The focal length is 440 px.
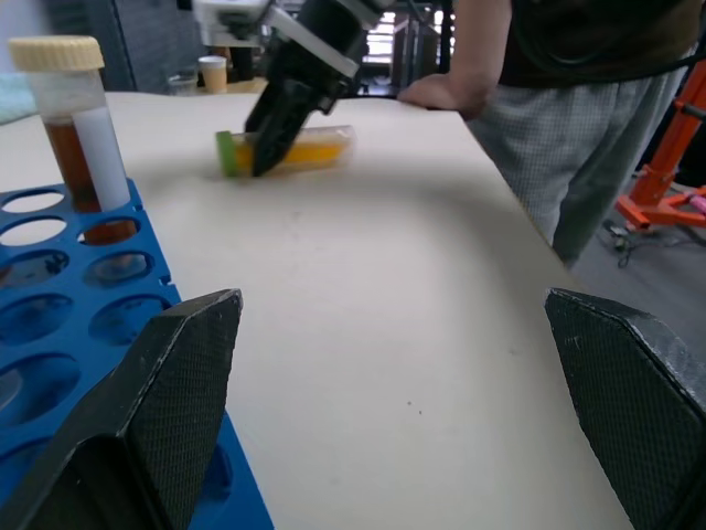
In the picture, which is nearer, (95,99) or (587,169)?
(95,99)

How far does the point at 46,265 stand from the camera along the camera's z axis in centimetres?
19.6

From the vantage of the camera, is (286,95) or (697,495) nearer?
(697,495)

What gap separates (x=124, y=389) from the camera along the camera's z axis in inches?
2.38

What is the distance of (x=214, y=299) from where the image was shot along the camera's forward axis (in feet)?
0.292

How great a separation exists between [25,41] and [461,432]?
0.250 m

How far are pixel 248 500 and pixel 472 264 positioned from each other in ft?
0.643

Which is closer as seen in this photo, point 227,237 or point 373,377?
point 373,377

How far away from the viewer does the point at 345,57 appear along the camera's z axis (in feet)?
1.090

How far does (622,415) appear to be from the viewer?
0.072m

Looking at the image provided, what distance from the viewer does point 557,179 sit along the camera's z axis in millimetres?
731

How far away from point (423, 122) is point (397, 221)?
10.82 inches

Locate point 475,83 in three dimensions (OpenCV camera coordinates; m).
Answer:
(0.160, -0.243, 0.551)

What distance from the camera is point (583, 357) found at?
85 millimetres

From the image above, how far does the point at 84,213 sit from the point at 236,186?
0.435 ft

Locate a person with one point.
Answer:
[542, 76]

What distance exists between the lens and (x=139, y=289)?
0.572 feet

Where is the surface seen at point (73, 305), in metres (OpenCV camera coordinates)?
(-0.109, 0.013, 0.167)
